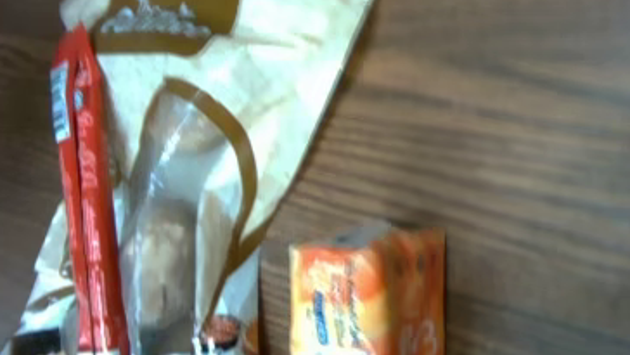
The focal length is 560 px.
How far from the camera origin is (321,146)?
20.4 cm

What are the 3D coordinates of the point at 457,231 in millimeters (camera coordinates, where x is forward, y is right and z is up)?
(173, 45, -17)

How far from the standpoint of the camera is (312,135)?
0.20m

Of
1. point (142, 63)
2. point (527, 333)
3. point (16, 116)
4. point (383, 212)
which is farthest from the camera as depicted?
point (16, 116)

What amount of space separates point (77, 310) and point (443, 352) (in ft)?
0.52

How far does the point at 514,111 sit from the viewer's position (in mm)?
162

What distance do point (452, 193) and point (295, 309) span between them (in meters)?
0.06

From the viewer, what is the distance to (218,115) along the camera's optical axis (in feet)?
0.62

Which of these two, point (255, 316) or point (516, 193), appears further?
point (255, 316)

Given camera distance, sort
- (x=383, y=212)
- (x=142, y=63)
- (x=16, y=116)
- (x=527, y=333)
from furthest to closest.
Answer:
(x=16, y=116), (x=142, y=63), (x=383, y=212), (x=527, y=333)

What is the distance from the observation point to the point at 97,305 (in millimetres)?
213

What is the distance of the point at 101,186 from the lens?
22.0cm

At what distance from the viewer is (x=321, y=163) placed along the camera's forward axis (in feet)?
0.67

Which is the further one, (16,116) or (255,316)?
(16,116)

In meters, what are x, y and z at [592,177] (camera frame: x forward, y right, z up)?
(0.149, 0.078, 0.000)

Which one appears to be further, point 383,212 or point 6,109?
point 6,109

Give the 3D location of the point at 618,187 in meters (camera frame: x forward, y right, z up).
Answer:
(0.145, 0.083, -0.003)

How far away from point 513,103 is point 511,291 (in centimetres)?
5.7

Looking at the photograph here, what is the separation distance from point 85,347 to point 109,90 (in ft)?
0.32

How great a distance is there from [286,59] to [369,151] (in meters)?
0.04

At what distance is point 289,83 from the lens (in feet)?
0.62

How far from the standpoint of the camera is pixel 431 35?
17.8 cm

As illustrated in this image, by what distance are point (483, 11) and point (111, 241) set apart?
0.15 m
